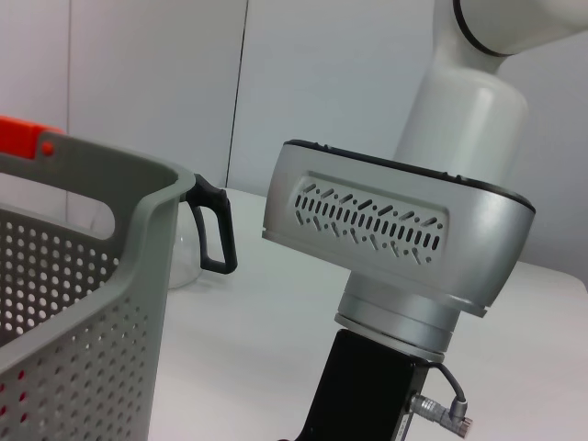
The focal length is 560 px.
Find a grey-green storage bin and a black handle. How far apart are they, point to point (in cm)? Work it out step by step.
Grey-green storage bin: pixel (105, 291), depth ~ 25.5 cm
Black handle: pixel (203, 195), depth ~ 57.5 cm
Offset across the image ~ 6.1 cm
Depth offset = 57.5 - 25.5 = 32.0 cm
Straight-line distance = sqrt(offset across the image**2 + depth offset**2) = sqrt(6.1**2 + 32.0**2) = 32.6 cm
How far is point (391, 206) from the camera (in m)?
0.246
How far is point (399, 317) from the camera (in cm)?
25.7
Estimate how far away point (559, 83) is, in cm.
82.3
